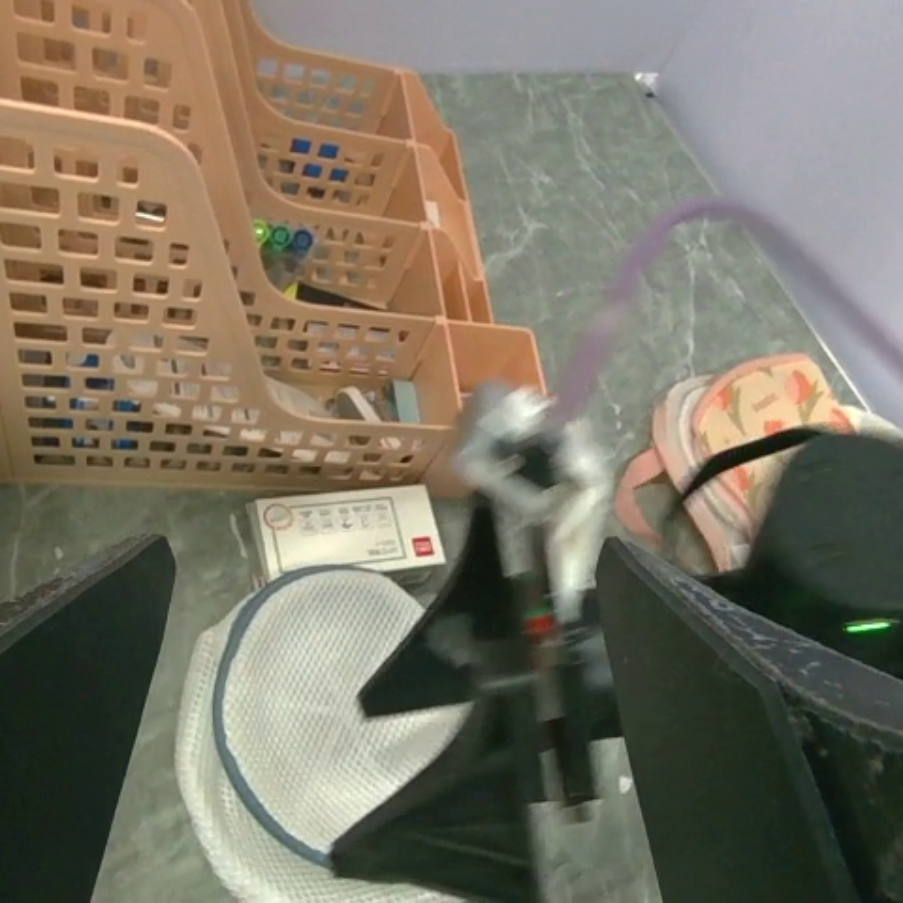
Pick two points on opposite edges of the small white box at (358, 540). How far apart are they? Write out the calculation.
Actual size ≈ 11.3 cm
Edges: (257, 549), (439, 533)
Size in the image = √((439 − 257)² + (549 − 533)²) = 183 px
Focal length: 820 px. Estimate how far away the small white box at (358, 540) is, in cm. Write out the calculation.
Distance = focal length × actual size ÷ size in the image = 820 × 11.3 ÷ 183 = 50.6 cm
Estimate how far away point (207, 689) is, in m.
0.42
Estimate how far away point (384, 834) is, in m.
0.28
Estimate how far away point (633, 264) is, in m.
0.74
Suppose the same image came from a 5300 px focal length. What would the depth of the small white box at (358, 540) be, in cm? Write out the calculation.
Distance = focal length × actual size ÷ size in the image = 5300 × 11.3 ÷ 183 = 327.3 cm
